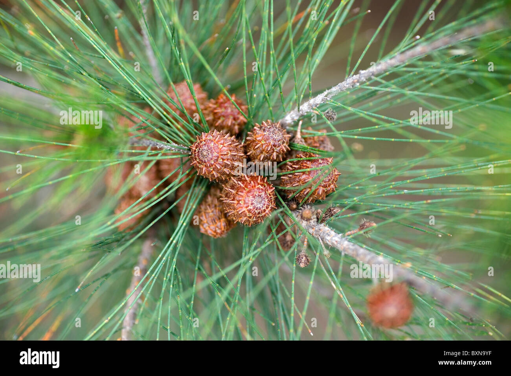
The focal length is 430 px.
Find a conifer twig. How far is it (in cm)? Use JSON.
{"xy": [387, 67], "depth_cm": 14.9}
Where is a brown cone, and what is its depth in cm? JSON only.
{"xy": [309, 178], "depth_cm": 16.2}
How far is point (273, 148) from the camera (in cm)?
16.2
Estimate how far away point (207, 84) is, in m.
0.213
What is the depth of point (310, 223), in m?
0.164
